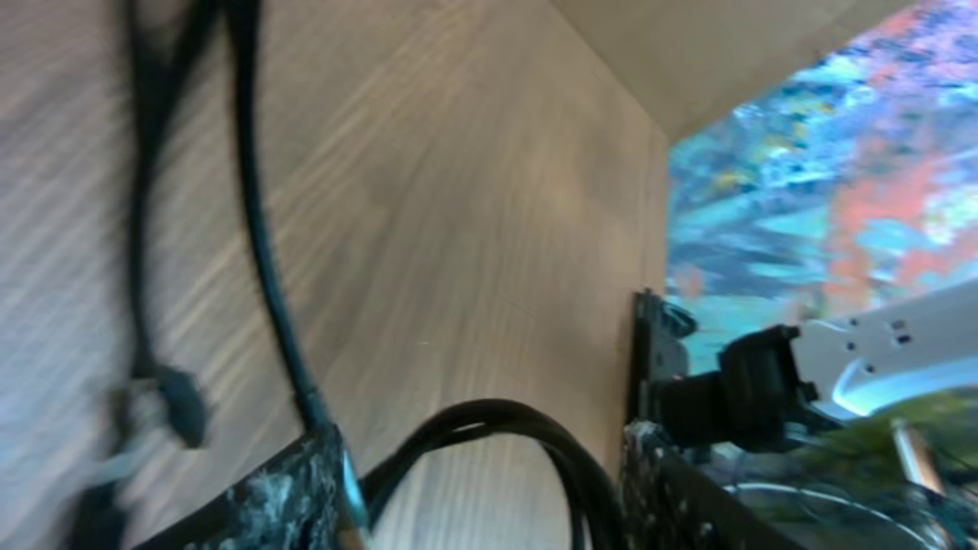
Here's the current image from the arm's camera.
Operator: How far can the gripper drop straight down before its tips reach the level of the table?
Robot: 21.1 centimeters
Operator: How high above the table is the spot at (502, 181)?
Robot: 0.0 centimeters
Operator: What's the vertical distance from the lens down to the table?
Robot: 28.7 centimeters
